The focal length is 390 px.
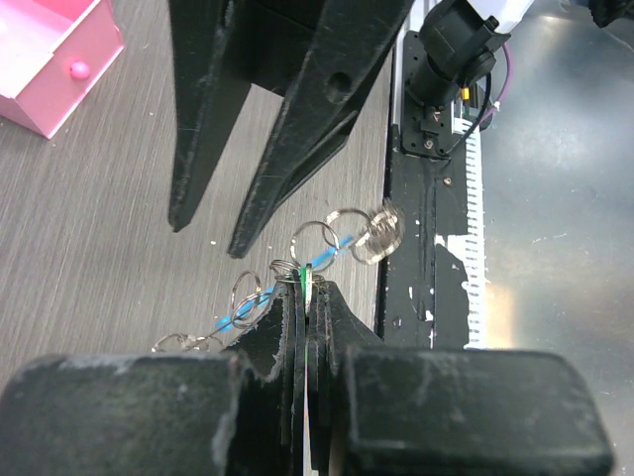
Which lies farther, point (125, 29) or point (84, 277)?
point (125, 29)

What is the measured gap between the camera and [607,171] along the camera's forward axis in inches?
22.41

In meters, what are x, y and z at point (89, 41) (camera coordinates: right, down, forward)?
(-0.243, -0.212, 0.409)

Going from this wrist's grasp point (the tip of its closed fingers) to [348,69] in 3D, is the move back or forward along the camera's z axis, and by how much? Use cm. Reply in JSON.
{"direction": "back", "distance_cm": 3.2}

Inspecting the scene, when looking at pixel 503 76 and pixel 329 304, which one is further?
pixel 503 76

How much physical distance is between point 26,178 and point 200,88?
0.38 metres

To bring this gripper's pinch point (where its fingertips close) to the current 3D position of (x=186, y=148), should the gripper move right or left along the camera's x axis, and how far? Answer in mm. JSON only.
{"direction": "left", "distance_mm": 44}

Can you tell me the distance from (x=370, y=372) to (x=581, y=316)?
57.3 cm

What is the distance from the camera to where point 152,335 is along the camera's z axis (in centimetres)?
38.7

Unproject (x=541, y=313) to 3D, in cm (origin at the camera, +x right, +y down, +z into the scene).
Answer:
(27.9, 9.2, 48.2)

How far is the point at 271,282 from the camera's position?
426 millimetres

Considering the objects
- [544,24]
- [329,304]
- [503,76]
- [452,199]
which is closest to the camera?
[329,304]

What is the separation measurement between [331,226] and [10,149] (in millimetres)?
356

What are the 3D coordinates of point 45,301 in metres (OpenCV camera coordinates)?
(-0.267, 0.060, 0.376)

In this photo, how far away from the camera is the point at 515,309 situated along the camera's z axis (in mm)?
476

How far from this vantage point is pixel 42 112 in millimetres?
393

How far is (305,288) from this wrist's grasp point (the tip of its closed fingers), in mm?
22

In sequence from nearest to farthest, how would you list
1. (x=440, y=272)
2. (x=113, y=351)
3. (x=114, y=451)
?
(x=114, y=451), (x=113, y=351), (x=440, y=272)

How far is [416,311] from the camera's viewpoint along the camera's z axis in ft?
1.48

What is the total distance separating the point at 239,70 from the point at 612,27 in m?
0.80

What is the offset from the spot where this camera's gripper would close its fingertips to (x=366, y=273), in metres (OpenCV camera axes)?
(0.059, 0.020, 0.303)

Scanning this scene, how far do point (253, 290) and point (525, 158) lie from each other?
420 millimetres

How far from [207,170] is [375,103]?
41.1 cm

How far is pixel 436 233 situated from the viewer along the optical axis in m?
0.48

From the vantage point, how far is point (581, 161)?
0.56 m

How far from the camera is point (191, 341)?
393 millimetres

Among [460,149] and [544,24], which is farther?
[544,24]
